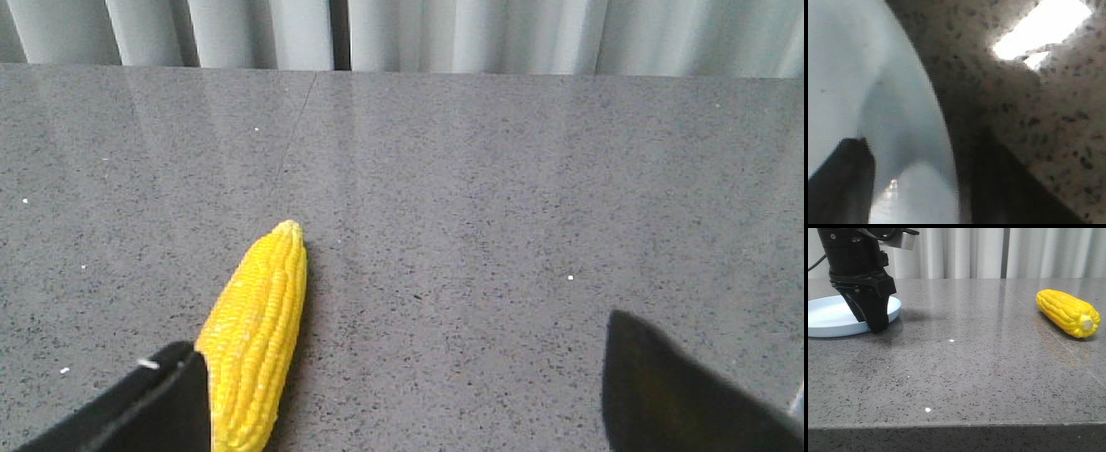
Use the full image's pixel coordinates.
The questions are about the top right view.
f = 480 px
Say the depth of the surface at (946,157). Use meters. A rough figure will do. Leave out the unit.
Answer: 0.12
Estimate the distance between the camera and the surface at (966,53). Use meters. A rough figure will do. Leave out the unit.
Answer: 0.12
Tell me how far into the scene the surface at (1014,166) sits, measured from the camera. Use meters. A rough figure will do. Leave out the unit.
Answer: 0.10
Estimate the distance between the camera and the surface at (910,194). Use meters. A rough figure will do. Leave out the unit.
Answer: 0.12
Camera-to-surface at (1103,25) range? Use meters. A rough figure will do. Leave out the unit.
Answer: 0.12
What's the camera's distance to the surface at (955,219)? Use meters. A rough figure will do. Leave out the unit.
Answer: 0.12
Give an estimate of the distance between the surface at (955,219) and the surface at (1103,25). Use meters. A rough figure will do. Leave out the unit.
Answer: 0.06
